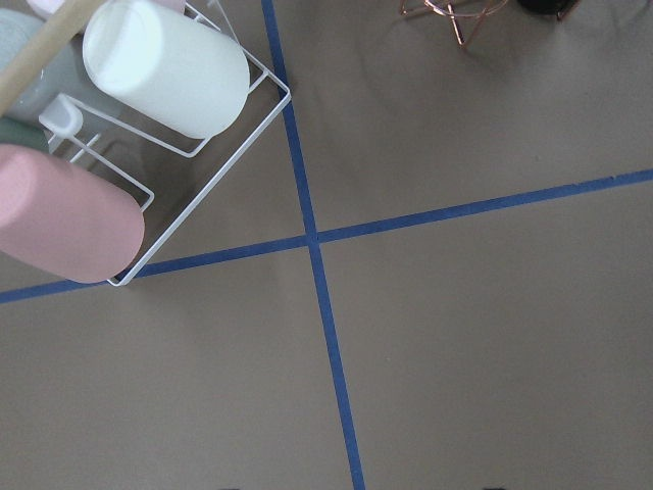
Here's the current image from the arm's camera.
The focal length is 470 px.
Q1. At what distance from the camera does point [302, 437] appear? Measure in cm. Number only.
A1. 41.6

Q2. Range to point [380, 182]? Measure in cm. Number only.
A2. 41.9

Q3. I'm wondering how far point [237, 345] is from point [302, 437]. Measure in cm. Number only.
A3. 9.9

Q4. Give me the depth of point [498, 59]. Measure in cm. Number only.
A4. 41.8

Q5. Distance from point [498, 59] to point [564, 374]? Measure in cm. Number only.
A5. 28.1

Q6. How far away does point [530, 266] sit from the point where this was shot? Measure in cm. Number only.
A6. 41.3

